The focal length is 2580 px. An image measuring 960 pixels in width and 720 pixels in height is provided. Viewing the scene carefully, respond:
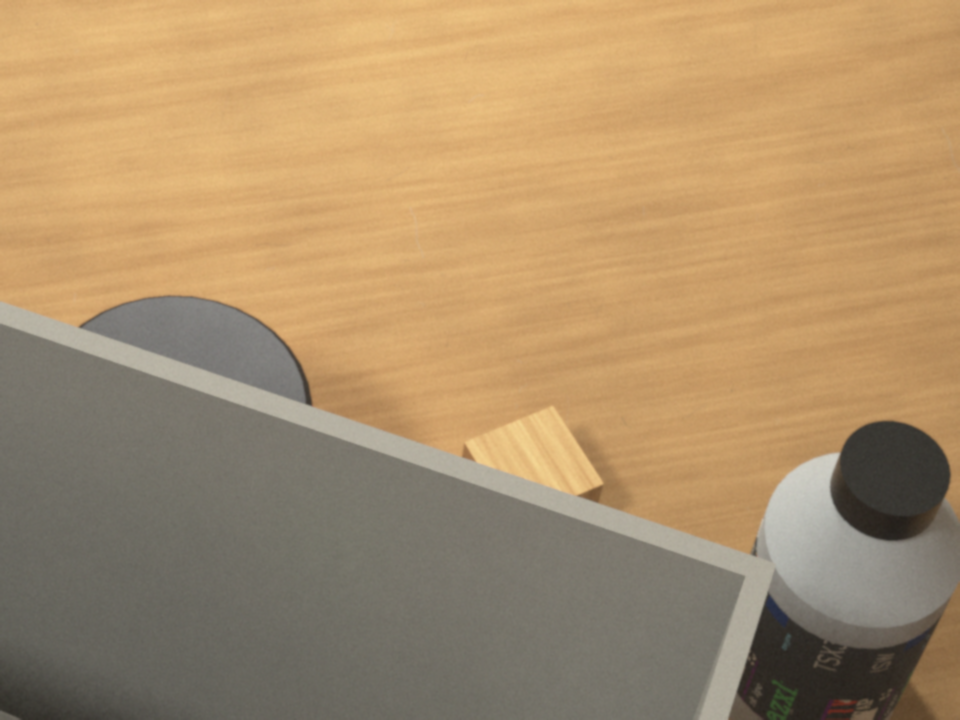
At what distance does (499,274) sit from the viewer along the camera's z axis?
2.827 ft

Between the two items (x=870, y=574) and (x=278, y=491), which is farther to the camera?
(x=870, y=574)

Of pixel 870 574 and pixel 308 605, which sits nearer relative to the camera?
pixel 308 605

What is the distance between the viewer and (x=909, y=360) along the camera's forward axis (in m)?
0.86

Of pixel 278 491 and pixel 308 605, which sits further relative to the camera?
pixel 308 605

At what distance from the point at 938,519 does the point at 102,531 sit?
0.23 m

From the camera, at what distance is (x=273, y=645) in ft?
2.11

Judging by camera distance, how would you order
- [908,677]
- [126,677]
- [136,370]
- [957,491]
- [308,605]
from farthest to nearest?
[957,491] → [908,677] → [126,677] → [308,605] → [136,370]

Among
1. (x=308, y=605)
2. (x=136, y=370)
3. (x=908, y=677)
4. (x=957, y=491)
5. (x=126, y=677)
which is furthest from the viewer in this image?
(x=957, y=491)

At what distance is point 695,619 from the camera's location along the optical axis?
569mm

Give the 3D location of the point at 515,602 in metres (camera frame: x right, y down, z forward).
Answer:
(0.008, 0.055, 0.588)

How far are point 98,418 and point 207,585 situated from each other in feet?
0.21

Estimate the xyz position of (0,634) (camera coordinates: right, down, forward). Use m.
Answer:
(-0.128, 0.073, 0.690)

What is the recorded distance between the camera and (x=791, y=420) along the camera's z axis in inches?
33.07

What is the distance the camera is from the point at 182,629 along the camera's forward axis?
653mm

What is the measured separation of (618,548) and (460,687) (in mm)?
89

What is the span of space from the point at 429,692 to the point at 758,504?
8.39 inches

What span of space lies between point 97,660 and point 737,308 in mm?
277

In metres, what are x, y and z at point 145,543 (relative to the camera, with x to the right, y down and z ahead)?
(-0.081, 0.044, 0.624)

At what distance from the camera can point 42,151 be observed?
87.2 centimetres

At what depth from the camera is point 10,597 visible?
2.199 feet

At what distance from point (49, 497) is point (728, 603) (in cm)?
17.0

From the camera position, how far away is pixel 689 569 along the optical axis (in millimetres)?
554
